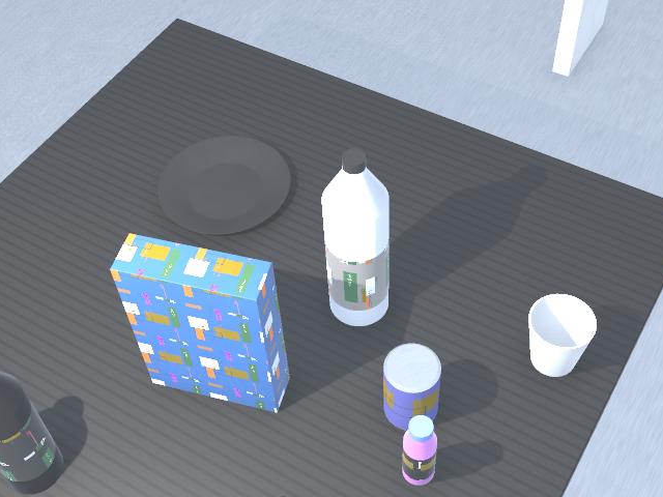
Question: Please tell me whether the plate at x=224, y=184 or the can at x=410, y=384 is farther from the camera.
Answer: I think the plate.

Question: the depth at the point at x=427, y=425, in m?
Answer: Depth: 1.15m.

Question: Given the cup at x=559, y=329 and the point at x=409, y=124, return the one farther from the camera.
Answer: The point at x=409, y=124 is further away.

